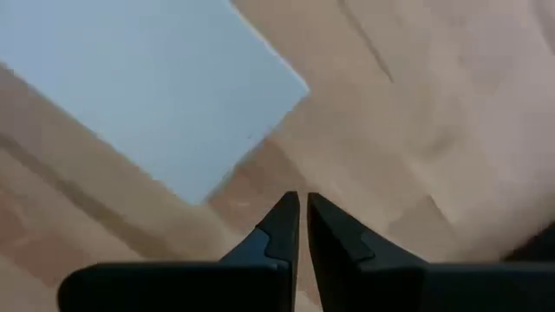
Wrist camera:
Question: Let me know the depth of the point at [334, 135]. In m, please. Answer in JSON.
Answer: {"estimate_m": 0.136}

Question: Let me know the depth of the point at [382, 202]. In m, please. Answer in JSON.
Answer: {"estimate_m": 0.150}

Question: Let me know the depth of the point at [94, 172]. In m, please. Answer in JSON.
Answer: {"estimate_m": 0.127}

Question: Let me know the depth of the point at [368, 112]. In m, please. Answer in JSON.
Answer: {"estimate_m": 0.135}

Question: Let me know the depth of the point at [264, 42]. In m, please. Answer in JSON.
Answer: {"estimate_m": 0.120}

